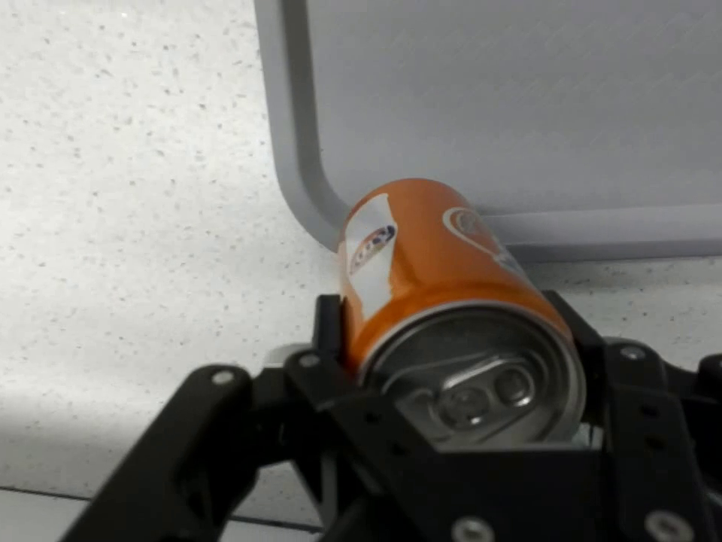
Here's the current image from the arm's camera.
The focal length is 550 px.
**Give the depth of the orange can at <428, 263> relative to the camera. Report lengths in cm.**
Depth: 14 centimetres.

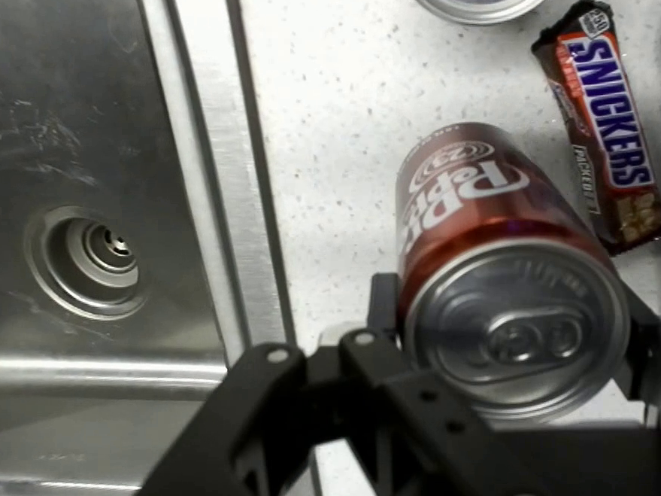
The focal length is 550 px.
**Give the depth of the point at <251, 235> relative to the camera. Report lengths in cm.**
Depth: 32 centimetres.

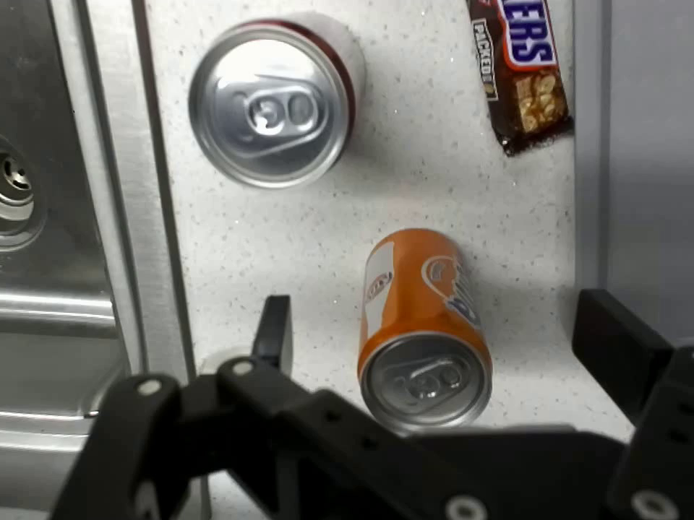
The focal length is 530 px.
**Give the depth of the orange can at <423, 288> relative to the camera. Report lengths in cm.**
Depth: 23 centimetres.

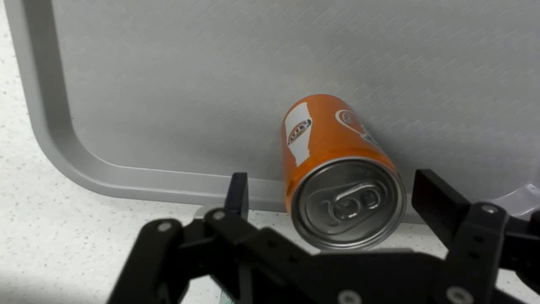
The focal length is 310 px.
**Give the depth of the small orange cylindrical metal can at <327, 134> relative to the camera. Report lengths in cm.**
Depth: 16 centimetres.

